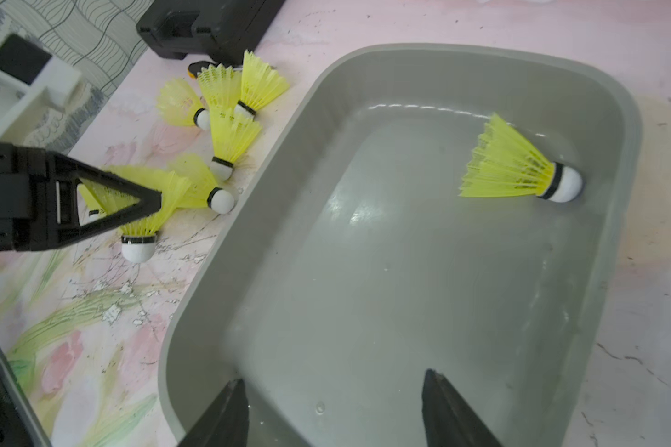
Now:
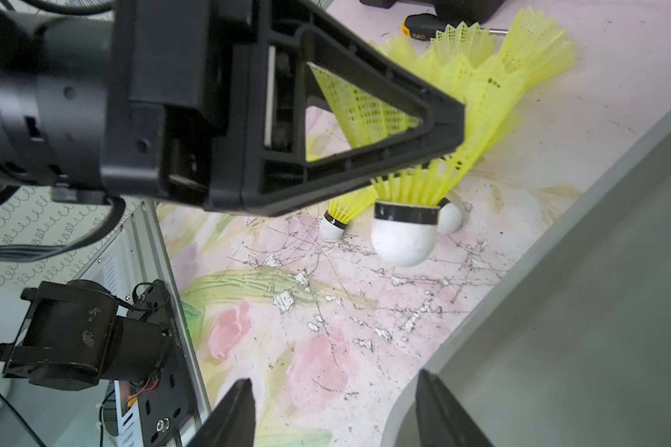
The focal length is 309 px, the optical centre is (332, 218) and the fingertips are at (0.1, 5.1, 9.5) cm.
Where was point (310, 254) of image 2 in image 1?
[132, 266]
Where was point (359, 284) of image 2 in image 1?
[171, 273]
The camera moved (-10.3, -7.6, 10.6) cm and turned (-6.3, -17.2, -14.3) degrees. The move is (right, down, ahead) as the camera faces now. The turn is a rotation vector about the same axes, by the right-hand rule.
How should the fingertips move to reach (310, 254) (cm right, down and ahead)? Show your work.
Same point in image 1: (132, 266)
Lens distortion: small
Without the rotation = (132, 266) rotated by (6.3, 17.2, 14.3) degrees = (244, 194)
Disparity in x = 244 - 310 = -66 px
Pixels from centre = 244 - 332 = -88 px
Depth = (focal length * move right - pixels from centre * move ahead) / disparity = (309 * (-10.3) - (-88) * 10.6) / (-66) = (-3182.7 - (-932.8)) / (-66) = -2249.9 / (-66) = 34.1 cm
Right of the camera ~ -2.3 cm
Down from the camera ~ 3.7 cm
From the fingertips = (right, down, depth) - fingertips = (-2.3, 3.7, 34.1) - (0.1, 5.1, 9.5) = (-2.4, -1.4, 24.6) cm
Between the fingers? no
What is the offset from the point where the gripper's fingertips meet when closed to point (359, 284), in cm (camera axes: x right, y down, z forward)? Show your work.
Same point in image 1: (171, 273)
Lens distortion: small
Without the rotation = (171, 273) rotated by (6.3, 17.2, 14.3) degrees = (272, 209)
Disparity in x = 272 - 359 = -87 px
Pixels from centre = 272 - 332 = -60 px
Depth = (focal length * move right - pixels from centre * move ahead) / disparity = (309 * (-10.3) - (-60) * 10.6) / (-87) = (-3182.7 - (-636)) / (-87) = -2546.7 / (-87) = 29.3 cm
Right of the camera ~ 2.6 cm
Down from the camera ~ 5.8 cm
From the fingertips = (right, down, depth) - fingertips = (2.6, 5.8, 29.3) - (0.1, 5.1, 9.5) = (2.5, 0.7, 19.8) cm
Between the fingers? no
